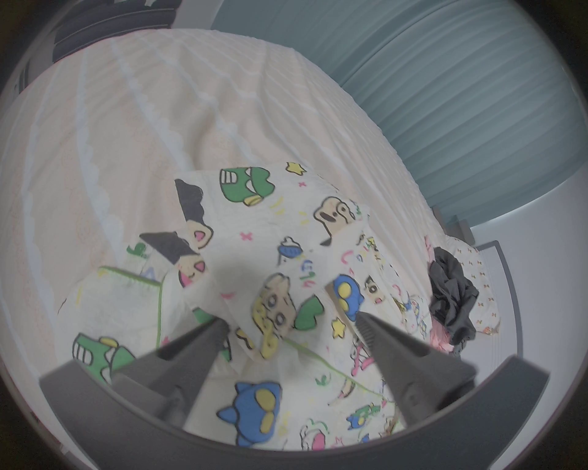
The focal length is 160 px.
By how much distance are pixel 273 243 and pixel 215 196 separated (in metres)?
0.06

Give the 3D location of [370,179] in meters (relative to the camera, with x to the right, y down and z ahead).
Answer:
(0.173, -0.125, 0.325)

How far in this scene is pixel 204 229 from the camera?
103 mm

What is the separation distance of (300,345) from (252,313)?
5.0cm

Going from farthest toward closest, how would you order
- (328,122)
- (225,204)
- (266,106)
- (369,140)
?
(369,140) → (328,122) → (266,106) → (225,204)

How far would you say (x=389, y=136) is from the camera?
3.239 feet

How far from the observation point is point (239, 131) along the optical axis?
16.0 cm

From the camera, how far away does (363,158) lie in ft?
1.15

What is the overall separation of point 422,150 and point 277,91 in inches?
49.85

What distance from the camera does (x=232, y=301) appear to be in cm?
9.4

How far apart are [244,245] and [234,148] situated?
4.32 inches

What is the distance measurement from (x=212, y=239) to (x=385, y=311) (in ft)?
0.69

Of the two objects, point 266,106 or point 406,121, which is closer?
point 266,106

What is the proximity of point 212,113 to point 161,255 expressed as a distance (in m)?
0.17

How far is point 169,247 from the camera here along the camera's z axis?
0.09m

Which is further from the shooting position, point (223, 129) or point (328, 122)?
point (328, 122)

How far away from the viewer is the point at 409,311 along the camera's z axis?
20.5 centimetres

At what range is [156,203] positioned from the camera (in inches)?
3.65

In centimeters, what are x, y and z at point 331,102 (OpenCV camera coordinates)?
(12.4, -42.7, 41.3)

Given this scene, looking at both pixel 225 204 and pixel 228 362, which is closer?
pixel 228 362

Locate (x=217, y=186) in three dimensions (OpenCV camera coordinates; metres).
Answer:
(-0.061, -0.039, 0.118)

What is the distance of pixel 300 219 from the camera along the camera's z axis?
12.6 centimetres

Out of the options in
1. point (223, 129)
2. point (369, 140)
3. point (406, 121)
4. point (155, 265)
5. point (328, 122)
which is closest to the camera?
point (155, 265)
